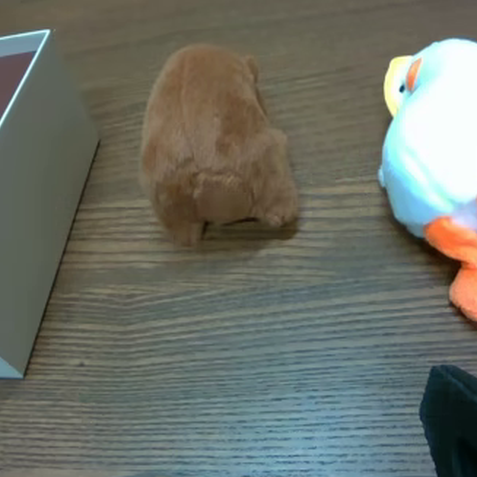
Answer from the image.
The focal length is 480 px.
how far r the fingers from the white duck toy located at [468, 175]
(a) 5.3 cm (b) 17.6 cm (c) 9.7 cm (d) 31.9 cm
(b) 17.6 cm
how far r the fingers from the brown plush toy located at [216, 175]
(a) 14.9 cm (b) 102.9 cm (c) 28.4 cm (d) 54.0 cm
(a) 14.9 cm
